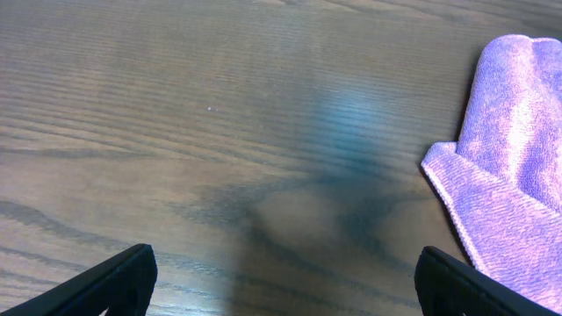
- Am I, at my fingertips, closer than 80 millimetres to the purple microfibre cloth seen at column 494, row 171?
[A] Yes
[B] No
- B
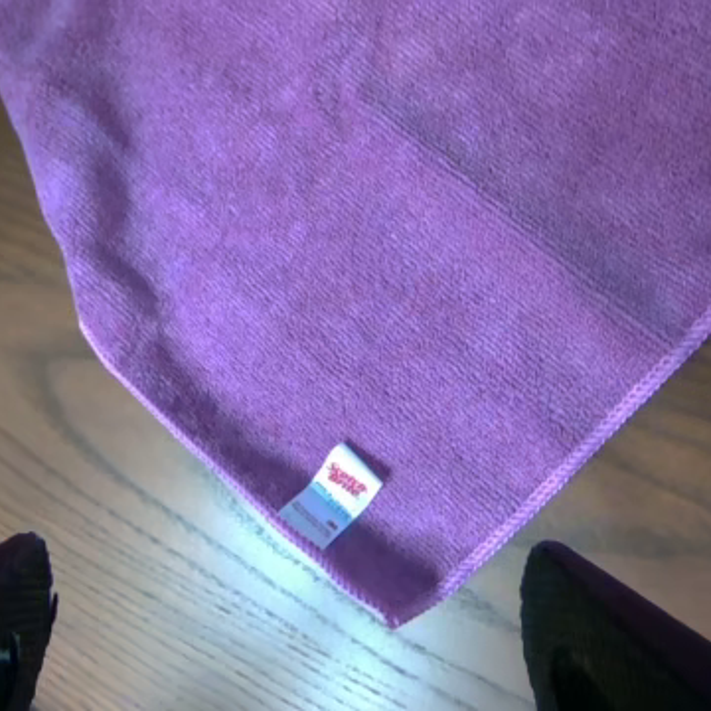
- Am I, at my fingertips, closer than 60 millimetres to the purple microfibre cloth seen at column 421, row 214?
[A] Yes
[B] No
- B
